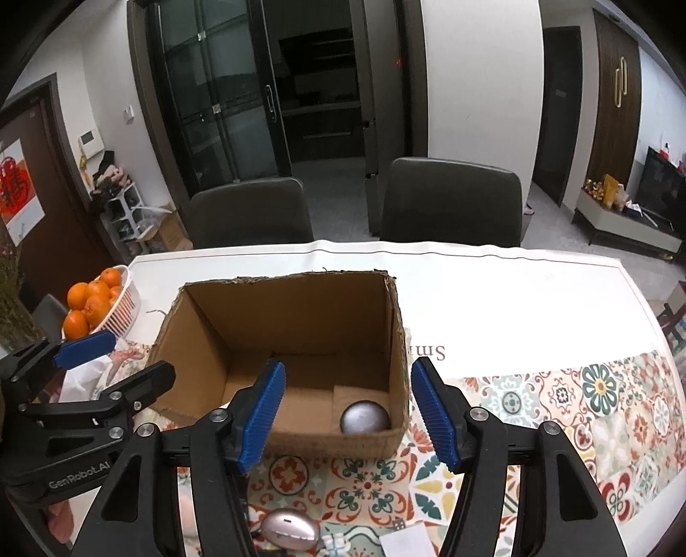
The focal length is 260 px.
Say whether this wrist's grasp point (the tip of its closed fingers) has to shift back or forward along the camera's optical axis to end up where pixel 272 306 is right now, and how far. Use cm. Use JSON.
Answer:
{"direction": "forward", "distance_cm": 15.2}

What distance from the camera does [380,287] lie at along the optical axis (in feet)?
0.834

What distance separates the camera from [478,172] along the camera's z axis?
0.565m

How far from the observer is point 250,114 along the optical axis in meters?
1.107

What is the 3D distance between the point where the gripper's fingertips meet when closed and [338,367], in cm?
20.9

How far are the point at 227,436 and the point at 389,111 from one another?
1.497 meters

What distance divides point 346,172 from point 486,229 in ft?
7.925

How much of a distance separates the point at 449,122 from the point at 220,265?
111.7 cm

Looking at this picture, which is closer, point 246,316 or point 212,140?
point 246,316

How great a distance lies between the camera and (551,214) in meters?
1.931

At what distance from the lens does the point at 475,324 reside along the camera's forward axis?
1.210 ft

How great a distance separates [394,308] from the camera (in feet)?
0.721

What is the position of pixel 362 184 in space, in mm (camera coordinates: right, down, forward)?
(150, -1067, 2398)

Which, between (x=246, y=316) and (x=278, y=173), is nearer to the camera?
(x=246, y=316)

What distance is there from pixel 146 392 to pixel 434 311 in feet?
1.249

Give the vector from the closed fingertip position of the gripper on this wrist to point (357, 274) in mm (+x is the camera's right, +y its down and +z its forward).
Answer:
(9, -56, 115)

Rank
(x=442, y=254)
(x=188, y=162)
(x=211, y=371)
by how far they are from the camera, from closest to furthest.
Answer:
(x=211, y=371)
(x=442, y=254)
(x=188, y=162)

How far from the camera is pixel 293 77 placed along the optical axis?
2345 millimetres

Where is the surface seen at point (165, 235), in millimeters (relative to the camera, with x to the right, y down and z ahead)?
(-1196, -394, 1411)

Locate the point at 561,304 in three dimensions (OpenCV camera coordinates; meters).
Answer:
(0.393, 0.017, 0.367)

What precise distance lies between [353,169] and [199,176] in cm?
179.5

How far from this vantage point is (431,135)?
40.01 inches

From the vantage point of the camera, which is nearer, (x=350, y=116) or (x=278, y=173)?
(x=278, y=173)

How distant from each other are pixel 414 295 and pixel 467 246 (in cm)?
18.6

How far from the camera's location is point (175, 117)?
1070 millimetres

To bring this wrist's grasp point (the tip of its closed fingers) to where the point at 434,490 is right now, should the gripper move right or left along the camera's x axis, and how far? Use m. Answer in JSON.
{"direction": "right", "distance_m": 0.096}

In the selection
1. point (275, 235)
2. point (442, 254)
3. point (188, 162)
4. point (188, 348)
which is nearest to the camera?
point (188, 348)
